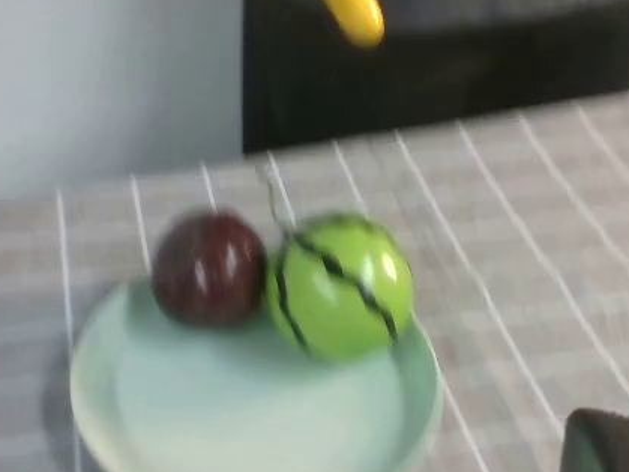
Operator: Depth to the surface at (92, 152), please. No need to be exact. Tell me briefly.
Robot: Somewhere near 982 mm.
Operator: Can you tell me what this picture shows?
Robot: A slightly blurry view of a pale green-blue plate holding a dark red round fruit and a shiny green ball-like fruit with dark stripes, with part of something yellow at the top.
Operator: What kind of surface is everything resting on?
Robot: It is a table covered with a grey-beige cloth patterned with white lines.
Operator: From where the camera stands, is the surface at (397, 403) or the surface at (218, 113) closer? Tell me briefly.
Robot: The surface at (397, 403) is nearer the lens.
Operator: How far off is the plate near (186, 471) from whoever took this picture? No need to be exact. Tell me briefly.
Robot: It's about 436 mm away.
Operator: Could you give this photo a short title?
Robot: Toy fruit on a pale plate
Operator: Between the surface at (218, 113) and the plate near (186, 471), what's the distance? No need to be exact. Tell me briefly.
Robot: About 628 mm apart.
